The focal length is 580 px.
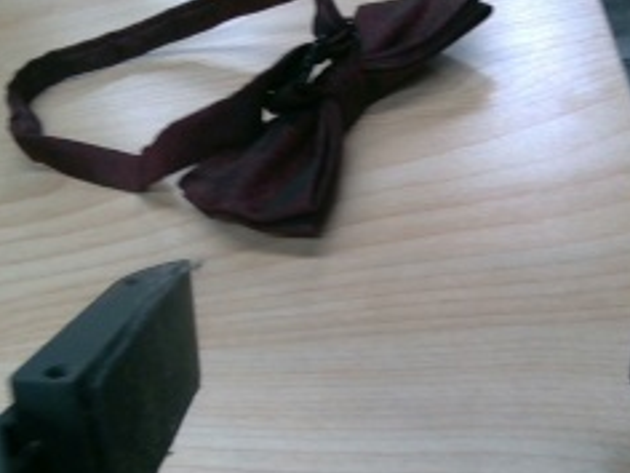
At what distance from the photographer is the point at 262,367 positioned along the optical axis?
0.149 m

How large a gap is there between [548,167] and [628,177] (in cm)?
2.2

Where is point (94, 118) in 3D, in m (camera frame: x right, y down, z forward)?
(-0.093, -0.050, 0.260)

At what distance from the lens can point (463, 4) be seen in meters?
0.197

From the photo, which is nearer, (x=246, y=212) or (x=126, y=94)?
(x=246, y=212)

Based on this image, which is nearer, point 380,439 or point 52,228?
point 380,439

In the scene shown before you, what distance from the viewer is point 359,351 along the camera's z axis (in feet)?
0.470

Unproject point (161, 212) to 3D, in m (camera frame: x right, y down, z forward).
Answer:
(-0.051, -0.008, 0.203)

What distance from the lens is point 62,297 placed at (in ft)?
0.622

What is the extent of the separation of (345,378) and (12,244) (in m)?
0.142

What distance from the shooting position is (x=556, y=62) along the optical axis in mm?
193

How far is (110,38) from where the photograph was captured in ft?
0.945

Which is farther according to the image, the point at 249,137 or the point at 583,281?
the point at 249,137

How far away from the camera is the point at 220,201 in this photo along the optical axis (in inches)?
7.10

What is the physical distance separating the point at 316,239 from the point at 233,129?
1.78 inches

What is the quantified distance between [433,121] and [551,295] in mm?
78

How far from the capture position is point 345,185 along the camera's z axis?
0.605ft

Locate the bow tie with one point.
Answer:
(300,102)
